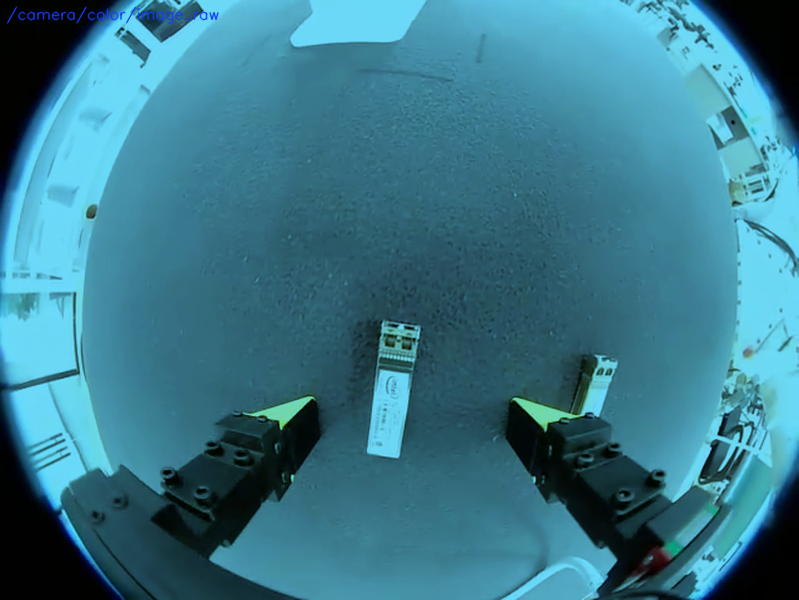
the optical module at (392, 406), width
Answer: roughly 14 mm
